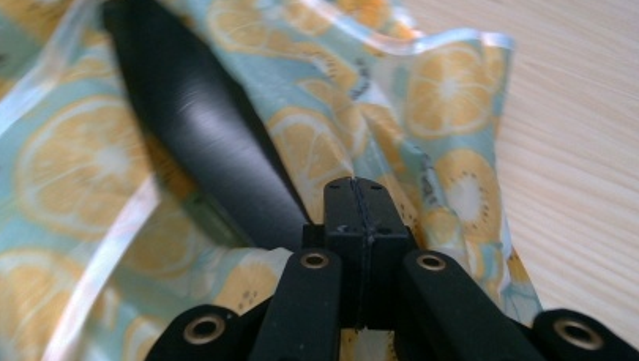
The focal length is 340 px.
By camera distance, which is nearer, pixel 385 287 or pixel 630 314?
pixel 385 287

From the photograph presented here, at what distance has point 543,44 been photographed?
25.5cm

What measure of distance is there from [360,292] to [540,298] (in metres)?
0.138

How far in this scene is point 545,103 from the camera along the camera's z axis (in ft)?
0.748

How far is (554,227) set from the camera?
0.187m

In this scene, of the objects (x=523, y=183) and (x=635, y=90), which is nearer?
(x=523, y=183)

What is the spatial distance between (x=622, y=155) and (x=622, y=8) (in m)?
0.155

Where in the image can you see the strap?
(198, 125)

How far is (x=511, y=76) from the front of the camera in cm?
23.7

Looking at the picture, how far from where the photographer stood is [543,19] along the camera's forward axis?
0.269m

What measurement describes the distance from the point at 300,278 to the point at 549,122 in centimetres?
22.5

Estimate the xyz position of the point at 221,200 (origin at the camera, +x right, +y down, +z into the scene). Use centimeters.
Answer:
(-4.4, 0.9, 15.6)

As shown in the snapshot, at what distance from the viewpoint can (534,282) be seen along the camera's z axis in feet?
0.565

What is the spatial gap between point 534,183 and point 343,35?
14.7 cm

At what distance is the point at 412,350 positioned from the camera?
6.7cm

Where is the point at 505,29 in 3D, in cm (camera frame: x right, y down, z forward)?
(14.2, -11.6, 26.1)

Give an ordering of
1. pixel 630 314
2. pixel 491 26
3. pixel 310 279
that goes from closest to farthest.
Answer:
pixel 310 279 < pixel 630 314 < pixel 491 26

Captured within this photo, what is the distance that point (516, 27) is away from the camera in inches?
10.32
